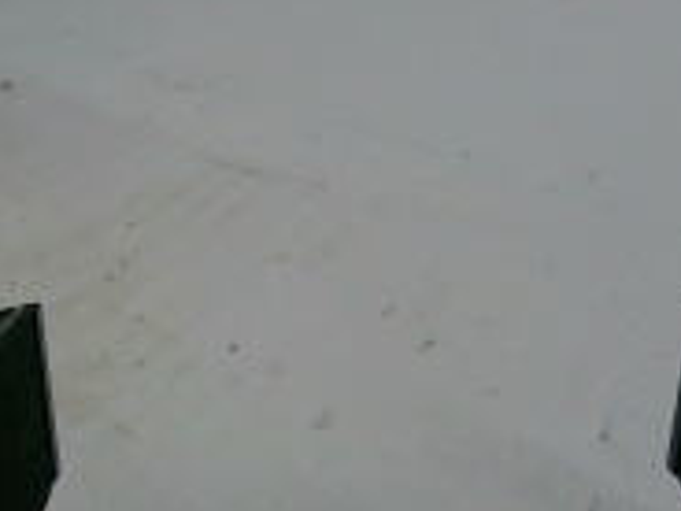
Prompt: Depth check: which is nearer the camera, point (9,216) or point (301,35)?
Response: Point (9,216) is closer to the camera.

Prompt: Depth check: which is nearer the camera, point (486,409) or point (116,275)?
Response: Point (486,409) is closer to the camera.

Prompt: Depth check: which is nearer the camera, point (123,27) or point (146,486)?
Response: Point (146,486) is closer to the camera.

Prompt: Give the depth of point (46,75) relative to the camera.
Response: Close to 12.5 inches.

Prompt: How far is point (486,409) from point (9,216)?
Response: Estimated: 6.0 inches.

